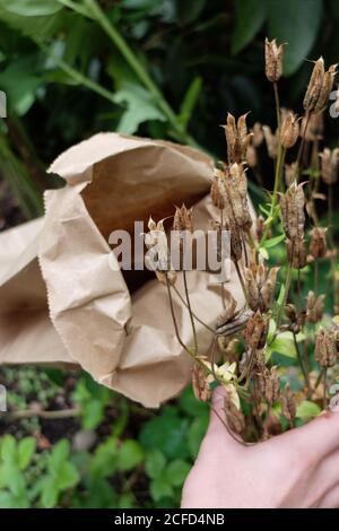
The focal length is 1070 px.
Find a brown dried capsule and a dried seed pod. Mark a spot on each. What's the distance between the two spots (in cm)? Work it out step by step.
Brown dried capsule: at (293, 211), depth ≈ 42.3 cm
Dried seed pod: at (235, 197), depth ≈ 42.1 cm
Offset in the image plane ≈ 2.4 cm
Depth offset = 42.3 − 42.1 = 0.2 cm
Total distance = √(offset in the image plane² + depth offset²) = √(2.4² + 0.2²) = 2.4 cm
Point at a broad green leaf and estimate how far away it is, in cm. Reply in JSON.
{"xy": [136, 107], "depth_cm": 65.4}
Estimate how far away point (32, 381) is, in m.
0.836
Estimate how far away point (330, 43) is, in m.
0.761
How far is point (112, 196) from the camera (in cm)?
50.8
